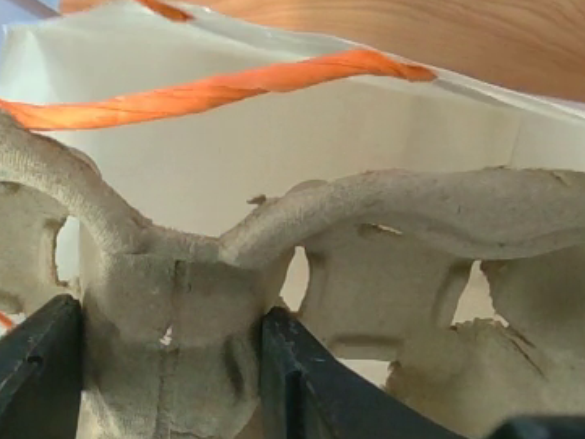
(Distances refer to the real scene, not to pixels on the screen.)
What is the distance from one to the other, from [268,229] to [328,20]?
1.213 feet

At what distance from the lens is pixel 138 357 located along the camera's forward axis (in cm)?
13.2

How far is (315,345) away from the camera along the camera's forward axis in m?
0.114

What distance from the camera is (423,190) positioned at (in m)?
0.127

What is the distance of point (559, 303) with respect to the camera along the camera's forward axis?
0.153 m

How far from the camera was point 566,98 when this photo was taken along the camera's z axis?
381 mm

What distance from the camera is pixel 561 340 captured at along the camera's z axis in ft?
0.512

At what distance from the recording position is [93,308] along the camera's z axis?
13.0cm

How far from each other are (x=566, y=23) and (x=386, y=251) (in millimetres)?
282

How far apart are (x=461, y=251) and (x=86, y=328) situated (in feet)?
0.241

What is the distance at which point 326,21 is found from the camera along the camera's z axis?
469 mm

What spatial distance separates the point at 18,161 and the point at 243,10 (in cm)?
42.5

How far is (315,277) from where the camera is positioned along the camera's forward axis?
146mm

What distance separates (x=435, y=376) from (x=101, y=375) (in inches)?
3.01

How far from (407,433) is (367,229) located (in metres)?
0.065

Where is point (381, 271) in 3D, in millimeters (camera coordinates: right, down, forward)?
(18, 11, 147)

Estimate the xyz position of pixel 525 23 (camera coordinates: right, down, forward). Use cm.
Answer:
(12.2, -10.4, 39.0)

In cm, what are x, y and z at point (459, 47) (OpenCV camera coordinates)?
(9.3, -9.8, 41.4)
